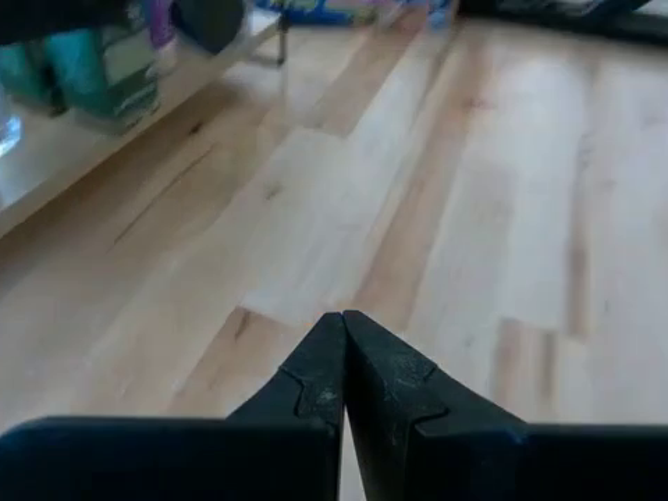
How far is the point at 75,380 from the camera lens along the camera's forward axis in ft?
0.653

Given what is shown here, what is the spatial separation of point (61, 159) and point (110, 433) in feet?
0.849

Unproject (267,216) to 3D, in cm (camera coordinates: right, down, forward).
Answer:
(-4.3, -2.2, 28.9)

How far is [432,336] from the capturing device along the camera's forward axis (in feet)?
0.779

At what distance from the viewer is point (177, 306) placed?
233 mm

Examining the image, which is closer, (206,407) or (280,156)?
(206,407)

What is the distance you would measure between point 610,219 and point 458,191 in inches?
3.96

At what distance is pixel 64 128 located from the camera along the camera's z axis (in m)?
0.263

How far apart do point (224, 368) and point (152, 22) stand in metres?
0.236

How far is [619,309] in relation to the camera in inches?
10.33

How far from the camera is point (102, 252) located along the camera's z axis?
255mm

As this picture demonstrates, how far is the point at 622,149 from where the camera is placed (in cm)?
38.3

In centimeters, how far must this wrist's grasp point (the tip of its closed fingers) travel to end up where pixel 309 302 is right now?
13.6

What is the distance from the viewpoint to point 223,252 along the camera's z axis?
26.4cm

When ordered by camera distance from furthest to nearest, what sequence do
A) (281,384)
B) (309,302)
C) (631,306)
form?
(631,306) → (309,302) → (281,384)

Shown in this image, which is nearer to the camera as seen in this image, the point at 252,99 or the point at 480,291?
the point at 480,291

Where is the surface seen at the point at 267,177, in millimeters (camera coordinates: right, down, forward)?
(-47, -52, 317)

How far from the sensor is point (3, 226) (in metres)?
0.212

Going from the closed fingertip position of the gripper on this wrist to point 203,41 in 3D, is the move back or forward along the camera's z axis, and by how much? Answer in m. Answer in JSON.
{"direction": "forward", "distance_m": 0.029}

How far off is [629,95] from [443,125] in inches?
8.18

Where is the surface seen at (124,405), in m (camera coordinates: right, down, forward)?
(-0.094, 0.070, 0.194)

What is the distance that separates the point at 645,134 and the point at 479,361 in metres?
0.301

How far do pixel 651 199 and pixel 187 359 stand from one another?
0.334m

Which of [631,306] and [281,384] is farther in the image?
[631,306]

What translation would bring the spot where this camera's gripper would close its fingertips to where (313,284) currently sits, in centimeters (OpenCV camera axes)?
(-1.2, -0.1, 14.4)

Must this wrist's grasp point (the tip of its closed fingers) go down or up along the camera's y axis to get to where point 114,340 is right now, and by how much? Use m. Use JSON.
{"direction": "down", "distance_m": 0.025}

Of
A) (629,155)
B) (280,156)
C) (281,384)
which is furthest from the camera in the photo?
(629,155)
